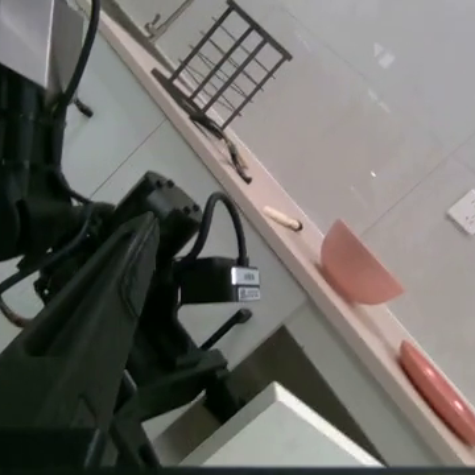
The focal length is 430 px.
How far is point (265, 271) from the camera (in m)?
0.574
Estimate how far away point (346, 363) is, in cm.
49.9
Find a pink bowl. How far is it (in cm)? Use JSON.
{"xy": [356, 275], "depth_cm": 57.9}
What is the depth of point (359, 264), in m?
0.574
